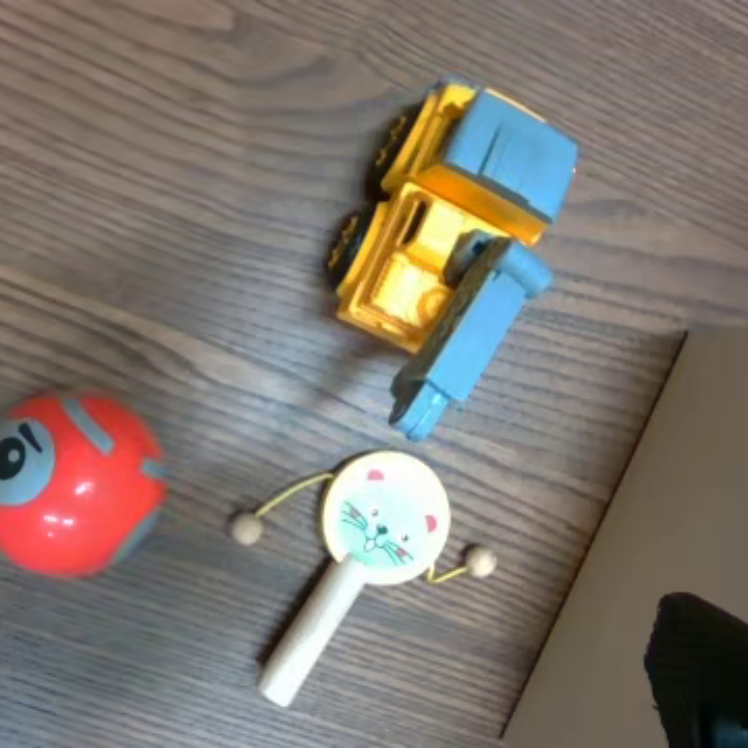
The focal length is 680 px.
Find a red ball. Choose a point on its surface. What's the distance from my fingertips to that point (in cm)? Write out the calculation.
Where the fingertips would meet: pixel (322, 615), depth: about 9.5 cm
Red ball: pixel (65, 474), depth: about 19.7 cm
Forward = object depth - fingertip depth = 19.7 - 9.5 = 10.2 cm
Right of the fingertips: about -7.6 cm
Down from the fingertips: about -0.5 cm
Total distance = sqrt(forward^2 + right^2 + down^2) = sqrt(10.2^2 + (-7.6)^2 + (-0.5)^2) = 12.7 cm
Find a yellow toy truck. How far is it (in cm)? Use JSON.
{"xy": [435, 269], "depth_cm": 21.6}
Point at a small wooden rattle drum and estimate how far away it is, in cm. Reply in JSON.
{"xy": [385, 499], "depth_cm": 26.3}
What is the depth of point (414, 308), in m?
0.218
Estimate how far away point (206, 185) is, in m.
0.259
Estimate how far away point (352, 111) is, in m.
0.269
